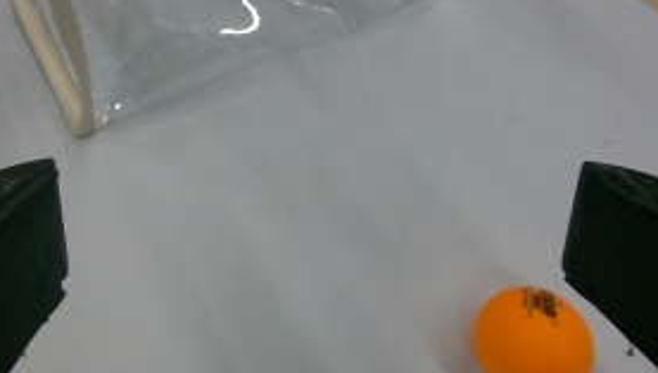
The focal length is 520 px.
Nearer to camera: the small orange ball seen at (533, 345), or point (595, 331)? the small orange ball seen at (533, 345)
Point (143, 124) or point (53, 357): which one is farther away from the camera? point (143, 124)
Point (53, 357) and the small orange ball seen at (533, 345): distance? around 177mm
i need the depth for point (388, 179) around 256mm
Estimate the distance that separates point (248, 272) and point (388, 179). around 82mm
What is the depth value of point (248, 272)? around 224mm
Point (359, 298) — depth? around 224mm
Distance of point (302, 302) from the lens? around 220mm
